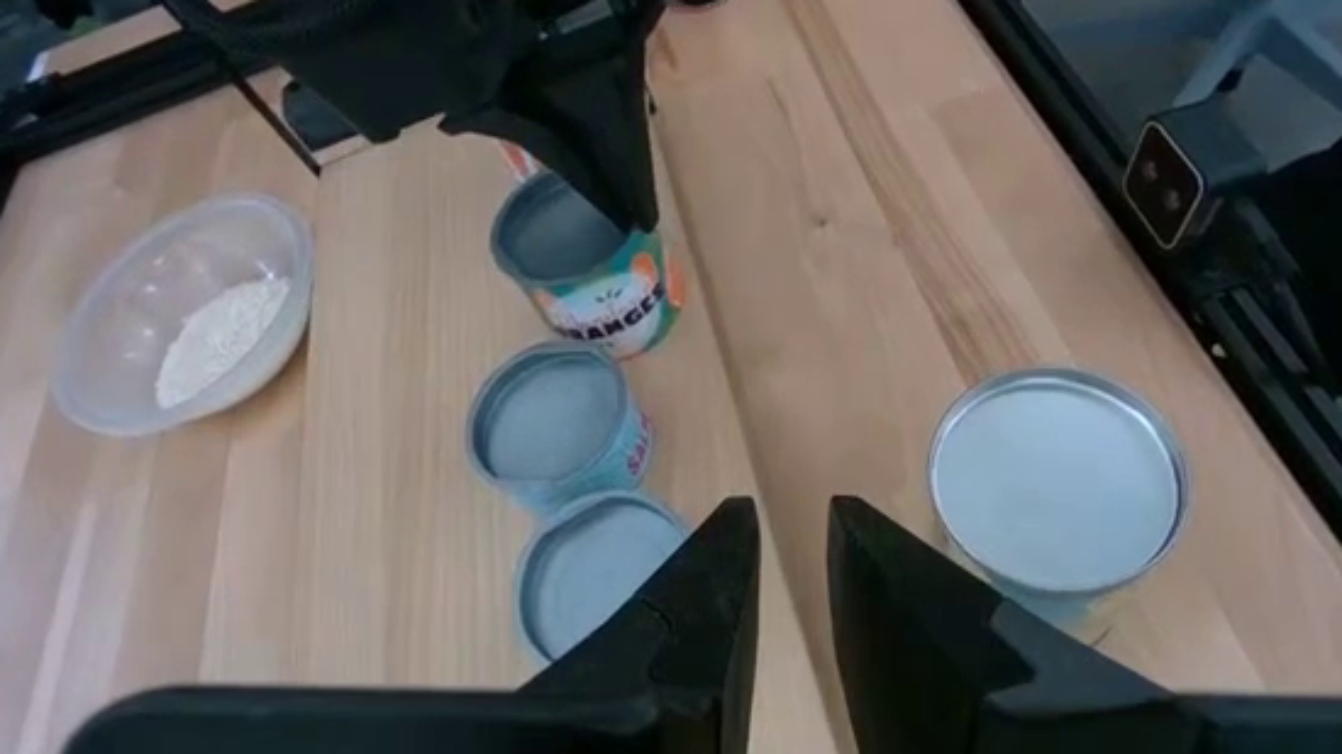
**Question:** Relative to the white-topped can at [1055, 484], is the orange-labelled can at [606, 308] on the left or the right in the image?
**Answer:** Left

**Question:** Is the white-topped can at [1055, 484] too wide to fit between gripper fingers opened all the way to 3 centimeters? True or false?
**Answer:** True

**Question:** is the white-topped can at [1055, 484] down or up from the orange-labelled can at [606, 308] in the photo? one word answer
**Answer:** Down

